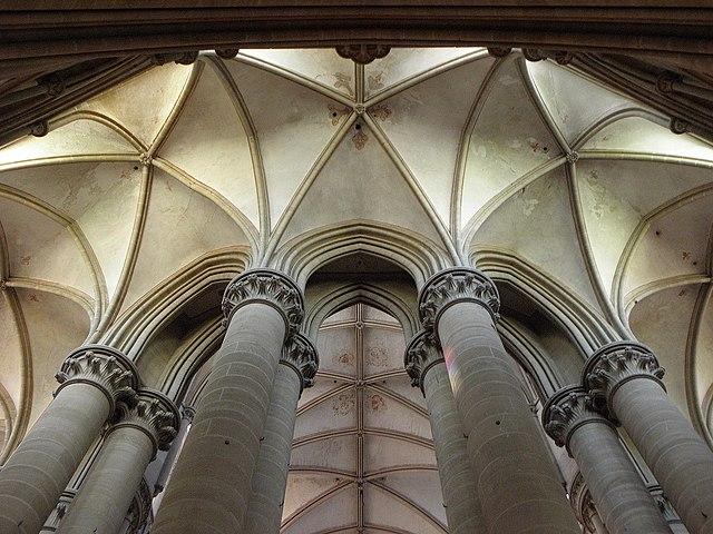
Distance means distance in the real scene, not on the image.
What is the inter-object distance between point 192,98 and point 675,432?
8.75 meters

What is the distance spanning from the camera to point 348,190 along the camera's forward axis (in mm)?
12367

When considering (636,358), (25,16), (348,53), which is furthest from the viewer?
(636,358)

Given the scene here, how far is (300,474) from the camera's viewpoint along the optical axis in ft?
55.5

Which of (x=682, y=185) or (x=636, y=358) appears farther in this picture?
(x=682, y=185)

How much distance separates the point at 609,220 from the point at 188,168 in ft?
23.6

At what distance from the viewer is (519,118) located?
12.3 m

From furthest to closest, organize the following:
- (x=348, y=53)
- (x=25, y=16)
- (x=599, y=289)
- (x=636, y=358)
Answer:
(x=599, y=289), (x=636, y=358), (x=348, y=53), (x=25, y=16)

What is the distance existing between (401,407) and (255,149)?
676cm

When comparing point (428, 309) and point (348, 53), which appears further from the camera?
point (428, 309)

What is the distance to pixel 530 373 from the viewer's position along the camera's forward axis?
1094 cm

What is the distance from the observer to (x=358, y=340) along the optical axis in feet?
51.4

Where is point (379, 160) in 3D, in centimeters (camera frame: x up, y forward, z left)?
(181, 1243, -39)

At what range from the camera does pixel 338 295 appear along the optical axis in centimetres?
1178

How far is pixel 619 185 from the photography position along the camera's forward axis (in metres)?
12.4

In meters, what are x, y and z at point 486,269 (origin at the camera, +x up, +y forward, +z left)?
(-0.04, 11.60, -2.06)

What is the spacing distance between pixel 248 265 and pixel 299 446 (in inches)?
267

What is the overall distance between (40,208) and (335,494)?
30.9 feet

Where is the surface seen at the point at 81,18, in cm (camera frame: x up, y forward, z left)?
(178, 522, 196)

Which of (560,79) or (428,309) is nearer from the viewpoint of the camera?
(428,309)

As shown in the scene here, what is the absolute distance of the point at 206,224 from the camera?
1222cm

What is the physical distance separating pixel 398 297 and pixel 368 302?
1.64 ft

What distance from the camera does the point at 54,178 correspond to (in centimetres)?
1173
